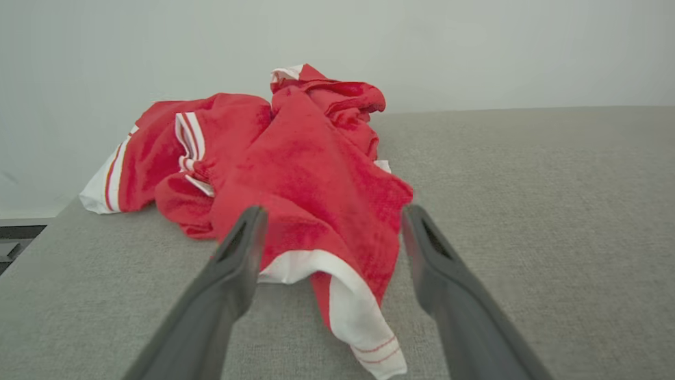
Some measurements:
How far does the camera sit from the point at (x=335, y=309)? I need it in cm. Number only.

16.4

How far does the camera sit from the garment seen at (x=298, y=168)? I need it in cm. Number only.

23.1

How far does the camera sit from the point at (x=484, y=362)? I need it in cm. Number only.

6.3

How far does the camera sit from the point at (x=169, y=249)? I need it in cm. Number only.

25.5

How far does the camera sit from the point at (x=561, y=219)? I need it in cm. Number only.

25.2

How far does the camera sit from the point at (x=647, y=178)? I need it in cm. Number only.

29.1

